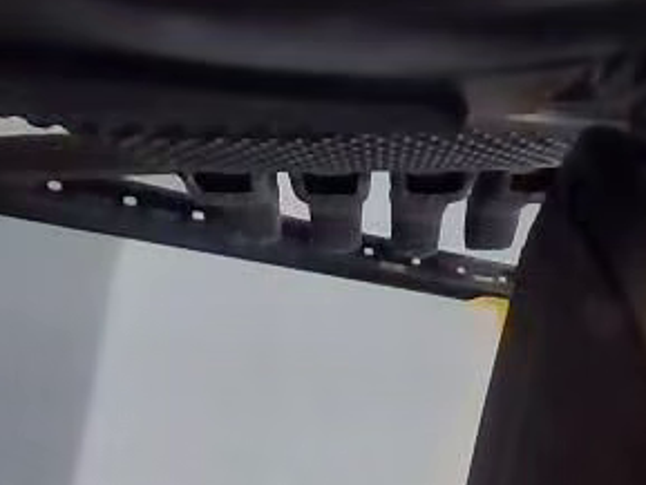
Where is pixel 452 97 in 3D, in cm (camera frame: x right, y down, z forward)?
(1.1, -1.2, 5.7)

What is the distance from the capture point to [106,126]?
68mm

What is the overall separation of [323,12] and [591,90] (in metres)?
0.02

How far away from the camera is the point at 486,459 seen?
6.7cm

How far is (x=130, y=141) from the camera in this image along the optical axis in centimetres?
7.8

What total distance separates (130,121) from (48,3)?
0.68 inches

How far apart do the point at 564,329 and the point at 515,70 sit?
0.02 meters

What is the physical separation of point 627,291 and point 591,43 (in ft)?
0.06

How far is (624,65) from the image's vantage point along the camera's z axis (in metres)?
0.05

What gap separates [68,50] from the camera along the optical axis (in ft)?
0.18

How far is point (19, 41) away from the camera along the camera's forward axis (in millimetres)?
55

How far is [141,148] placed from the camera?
0.08 metres

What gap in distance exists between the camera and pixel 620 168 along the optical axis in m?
0.05

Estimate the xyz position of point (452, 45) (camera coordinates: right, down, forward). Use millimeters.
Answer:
(10, -15, 51)

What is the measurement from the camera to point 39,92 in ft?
0.20

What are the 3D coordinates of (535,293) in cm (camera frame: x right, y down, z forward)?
(2.0, 0.5, 6.1)

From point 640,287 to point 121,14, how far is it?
4.4 centimetres
